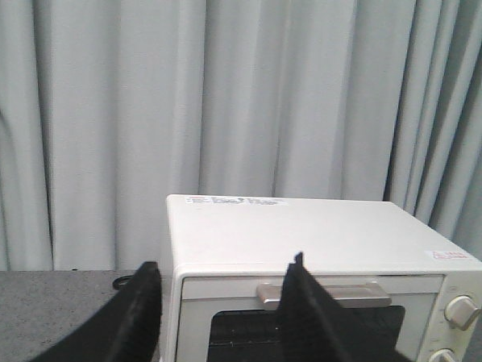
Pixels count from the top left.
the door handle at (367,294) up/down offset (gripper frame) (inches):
down: 6.9
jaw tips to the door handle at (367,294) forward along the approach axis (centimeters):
22.9
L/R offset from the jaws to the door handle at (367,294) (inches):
right: 5.7
